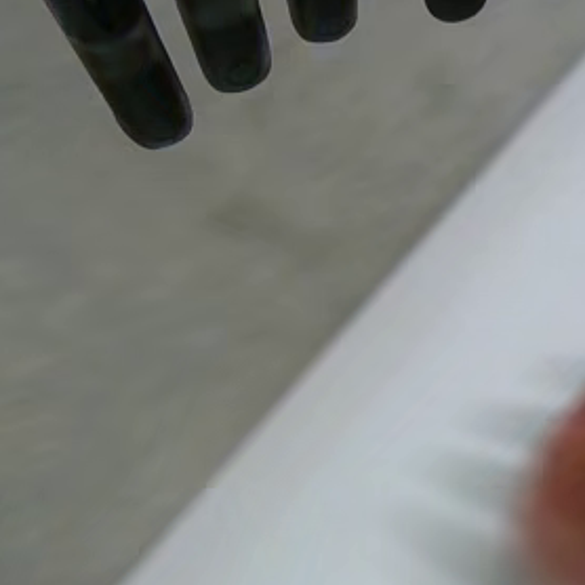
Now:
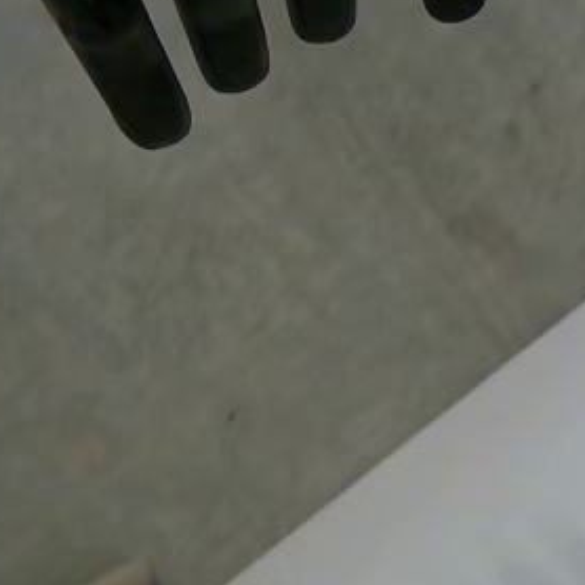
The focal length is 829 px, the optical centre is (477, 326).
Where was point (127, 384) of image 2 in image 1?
out of view
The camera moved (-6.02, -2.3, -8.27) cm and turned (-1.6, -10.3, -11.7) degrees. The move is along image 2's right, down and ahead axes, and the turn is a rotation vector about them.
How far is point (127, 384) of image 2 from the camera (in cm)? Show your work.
In image 1: out of view, so can't triangulate
Depth by eye: about 59.6 cm
